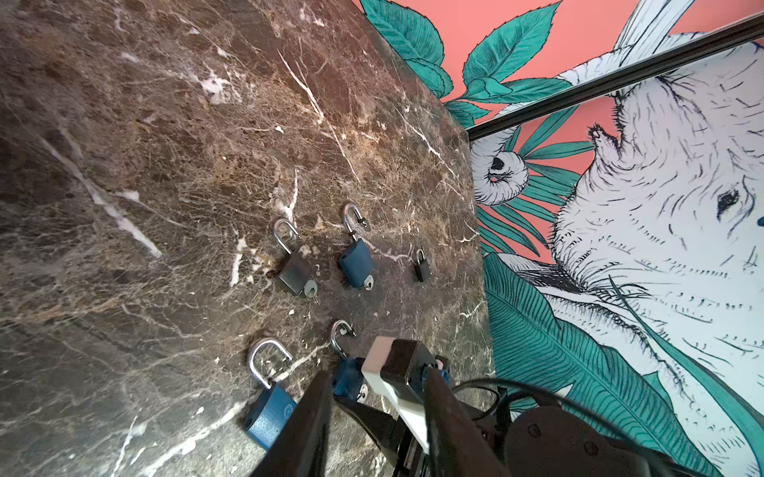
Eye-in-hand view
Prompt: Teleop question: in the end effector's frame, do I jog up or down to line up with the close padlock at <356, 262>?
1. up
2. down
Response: 2

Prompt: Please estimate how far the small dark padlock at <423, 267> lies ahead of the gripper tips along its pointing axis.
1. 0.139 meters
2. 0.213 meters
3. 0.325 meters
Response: 3

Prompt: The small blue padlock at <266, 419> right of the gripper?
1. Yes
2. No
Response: 2

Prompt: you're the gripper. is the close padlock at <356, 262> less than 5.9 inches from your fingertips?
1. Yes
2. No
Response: 2

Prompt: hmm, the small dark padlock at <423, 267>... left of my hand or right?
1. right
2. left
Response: 1

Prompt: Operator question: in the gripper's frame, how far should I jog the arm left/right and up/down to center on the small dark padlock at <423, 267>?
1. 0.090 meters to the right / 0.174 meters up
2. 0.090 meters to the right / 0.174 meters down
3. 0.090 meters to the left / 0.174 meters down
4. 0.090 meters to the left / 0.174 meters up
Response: 2

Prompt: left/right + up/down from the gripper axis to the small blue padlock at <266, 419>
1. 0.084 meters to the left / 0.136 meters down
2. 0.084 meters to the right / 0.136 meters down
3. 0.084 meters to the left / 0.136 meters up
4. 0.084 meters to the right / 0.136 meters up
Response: 1

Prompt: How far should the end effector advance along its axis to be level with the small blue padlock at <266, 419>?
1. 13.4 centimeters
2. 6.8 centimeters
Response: 2

